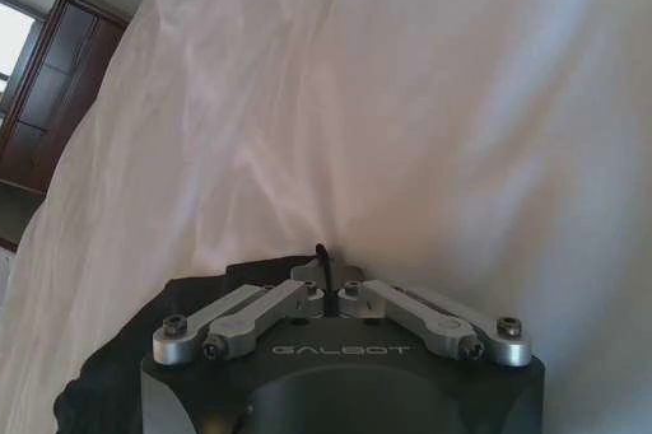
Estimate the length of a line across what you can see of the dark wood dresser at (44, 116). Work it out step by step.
Real size: about 116.2 cm
Opposite edges: (15, 186), (95, 1)
Size in the image = sqrt((95 - 15)^2 + (186 - 1)^2) = 202 px
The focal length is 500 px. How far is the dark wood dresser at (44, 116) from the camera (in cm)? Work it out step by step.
Depth = focal length * real size / size in the image = 500 * 116.2 / 202 = 287.6 cm
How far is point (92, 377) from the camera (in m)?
0.386
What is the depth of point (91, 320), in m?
0.457
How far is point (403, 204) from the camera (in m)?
0.171
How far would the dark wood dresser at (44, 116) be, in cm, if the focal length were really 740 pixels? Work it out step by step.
Depth = focal length * real size / size in the image = 740 * 116.2 / 202 = 425.7 cm
